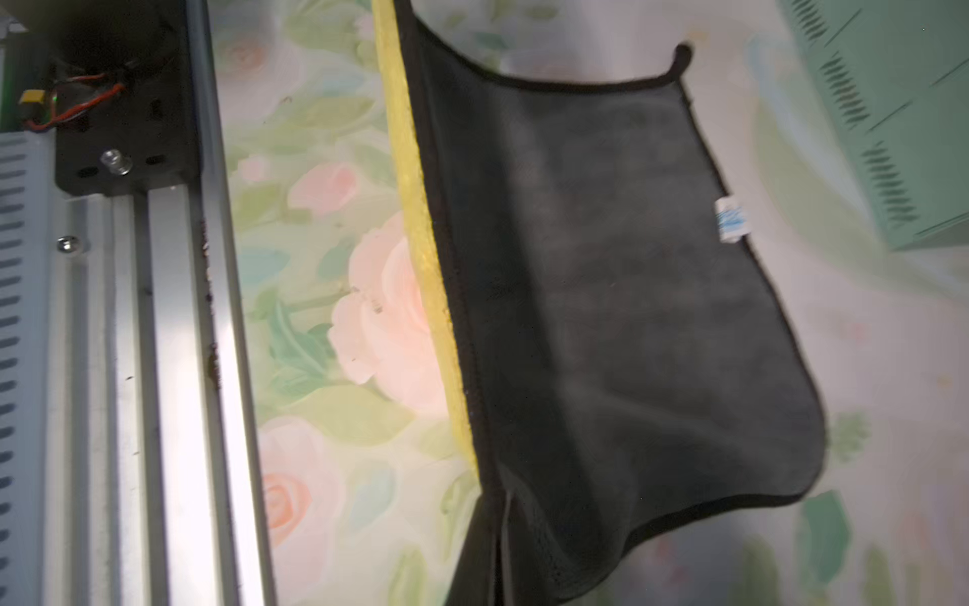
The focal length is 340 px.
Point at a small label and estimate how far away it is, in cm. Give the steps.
Location: (735, 228)
Edges: (723, 197), (737, 240)
Apparent size = √((737 - 723)² + (240 - 197)²) = 45 px
Physical size ≈ 3.1 cm
Depth = focal length · physical size / apparent size = 340 · 3.1 / 45 = 23.4 cm
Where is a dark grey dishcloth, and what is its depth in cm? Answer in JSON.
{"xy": [644, 407], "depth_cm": 19.7}
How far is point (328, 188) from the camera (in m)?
0.22
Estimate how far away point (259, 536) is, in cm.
16.7
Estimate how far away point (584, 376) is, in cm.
19.8
